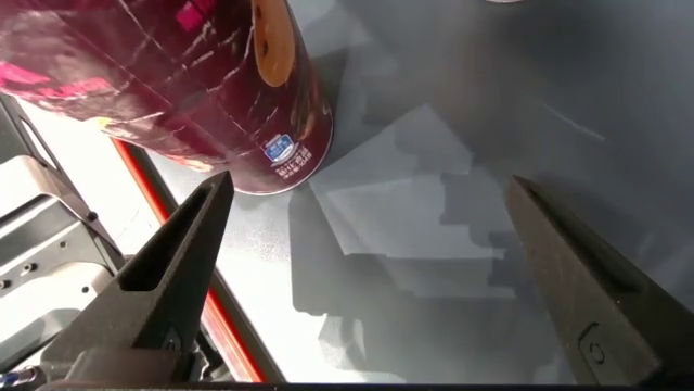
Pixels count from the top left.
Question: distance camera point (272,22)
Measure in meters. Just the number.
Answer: 0.096

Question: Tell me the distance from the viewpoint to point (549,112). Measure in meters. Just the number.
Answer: 0.179

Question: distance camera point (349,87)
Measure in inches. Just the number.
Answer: 7.6

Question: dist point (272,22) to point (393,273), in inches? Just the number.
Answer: 4.8

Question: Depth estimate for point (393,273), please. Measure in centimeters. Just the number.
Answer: 17.1

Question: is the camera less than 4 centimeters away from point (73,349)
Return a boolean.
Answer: false

